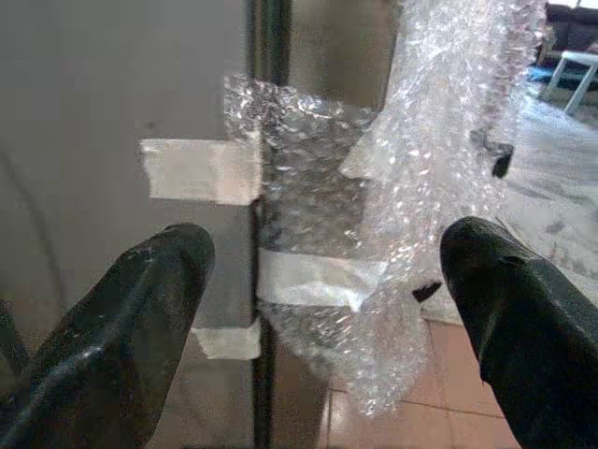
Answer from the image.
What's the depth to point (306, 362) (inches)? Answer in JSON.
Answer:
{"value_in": 10.3}
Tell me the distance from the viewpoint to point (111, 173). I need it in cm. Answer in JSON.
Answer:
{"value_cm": 22.1}
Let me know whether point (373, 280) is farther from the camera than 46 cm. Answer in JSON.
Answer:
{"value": false}
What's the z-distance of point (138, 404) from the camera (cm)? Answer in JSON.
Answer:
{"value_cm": 6.5}
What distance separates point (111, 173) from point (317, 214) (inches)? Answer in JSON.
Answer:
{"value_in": 4.8}
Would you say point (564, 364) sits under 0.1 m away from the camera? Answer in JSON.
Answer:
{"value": true}
